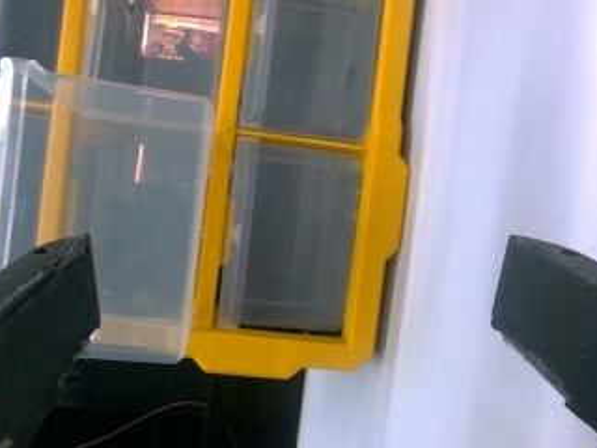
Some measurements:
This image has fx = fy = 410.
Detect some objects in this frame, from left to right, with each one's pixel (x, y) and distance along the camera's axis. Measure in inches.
1. clear plastic bin: [165, 45]; 9.6 in
2. clear plastic bin: [291, 230]; 9.9 in
3. clear plastic bin: [310, 70]; 9.8 in

